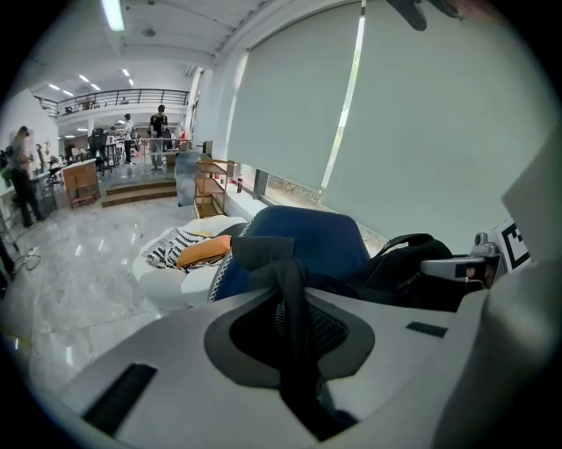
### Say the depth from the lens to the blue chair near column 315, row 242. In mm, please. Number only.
301

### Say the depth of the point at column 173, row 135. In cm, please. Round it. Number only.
442

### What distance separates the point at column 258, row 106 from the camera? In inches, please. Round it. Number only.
45

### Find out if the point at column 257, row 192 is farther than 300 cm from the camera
nope

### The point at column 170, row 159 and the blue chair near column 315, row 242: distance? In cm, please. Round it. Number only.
435

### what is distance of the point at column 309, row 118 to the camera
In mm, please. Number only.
780

